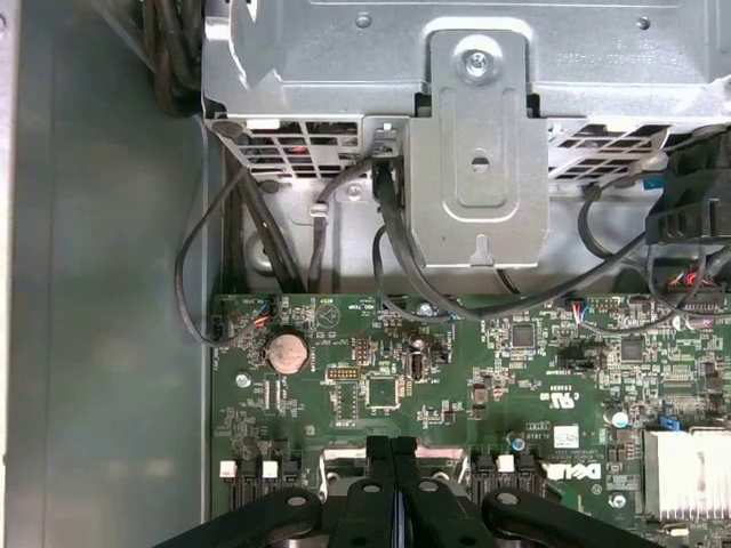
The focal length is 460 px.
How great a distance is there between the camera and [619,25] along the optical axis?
0.160 metres

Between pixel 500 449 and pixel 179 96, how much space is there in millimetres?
222

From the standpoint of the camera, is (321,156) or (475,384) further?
(475,384)

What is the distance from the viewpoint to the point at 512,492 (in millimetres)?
109

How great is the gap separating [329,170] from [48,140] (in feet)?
0.443

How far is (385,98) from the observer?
16.0 cm

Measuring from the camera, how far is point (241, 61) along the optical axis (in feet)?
0.347

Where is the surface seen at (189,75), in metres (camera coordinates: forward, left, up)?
(0.160, 0.062, 0.073)

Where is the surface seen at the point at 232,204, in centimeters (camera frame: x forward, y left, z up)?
(25.1, 7.2, 4.1)

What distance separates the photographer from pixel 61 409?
0.120 metres

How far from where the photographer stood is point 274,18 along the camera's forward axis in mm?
151

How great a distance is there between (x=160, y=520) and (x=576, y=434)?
0.201 m

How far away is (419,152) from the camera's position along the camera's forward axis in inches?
6.20

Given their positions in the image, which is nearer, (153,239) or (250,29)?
(250,29)

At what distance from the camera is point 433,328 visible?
237mm

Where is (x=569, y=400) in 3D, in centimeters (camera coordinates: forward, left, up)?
(23.6, -10.8, -6.3)

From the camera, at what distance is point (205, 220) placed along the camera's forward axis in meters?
0.209

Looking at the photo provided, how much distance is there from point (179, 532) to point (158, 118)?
17.8cm

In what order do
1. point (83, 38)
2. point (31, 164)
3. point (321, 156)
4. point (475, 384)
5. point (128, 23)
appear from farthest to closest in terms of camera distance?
point (475, 384), point (321, 156), point (128, 23), point (83, 38), point (31, 164)

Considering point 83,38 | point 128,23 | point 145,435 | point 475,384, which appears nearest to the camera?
point 83,38

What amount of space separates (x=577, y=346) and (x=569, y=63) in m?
0.142

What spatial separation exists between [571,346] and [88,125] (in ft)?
0.761

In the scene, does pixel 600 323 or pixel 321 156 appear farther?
pixel 600 323
